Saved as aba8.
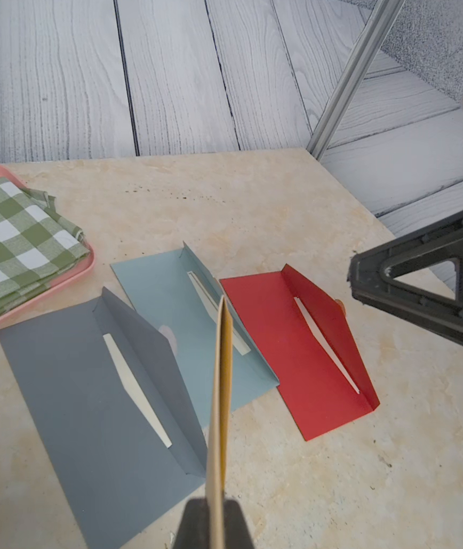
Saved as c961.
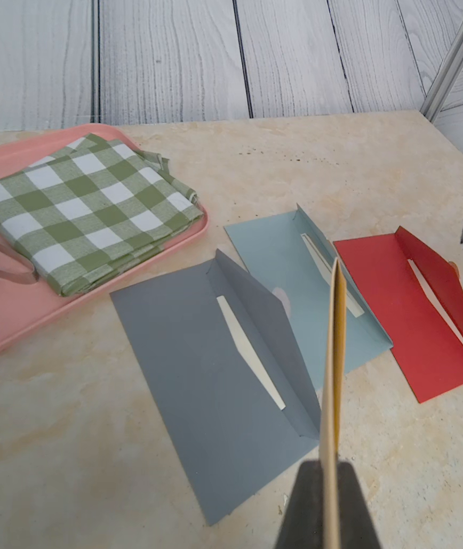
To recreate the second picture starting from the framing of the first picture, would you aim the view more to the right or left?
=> Left
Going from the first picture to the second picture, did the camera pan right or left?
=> Left
